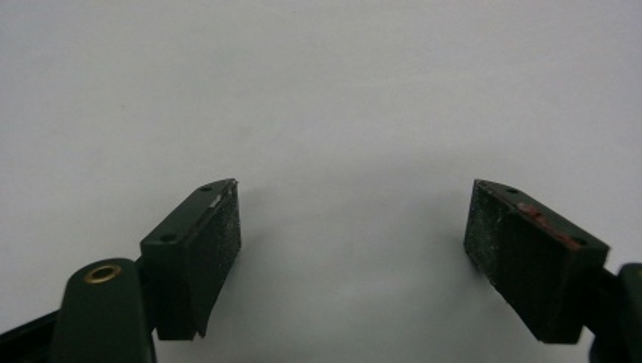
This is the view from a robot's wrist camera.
[INFO] point (197, 94) z distance from camera: 0.156 meters
[INFO] point (300, 41) z distance from camera: 0.169 meters
[INFO] point (414, 229) z distance from camera: 0.119 meters
[INFO] point (230, 176) z distance from camera: 0.134 meters
[INFO] point (323, 214) z distance from camera: 0.124 meters
[INFO] point (542, 348) z distance from camera: 0.084 meters
[INFO] camera-to-point (329, 174) distance: 0.131 meters
[INFO] 3D dist point (329, 174) to point (542, 348): 0.085 meters
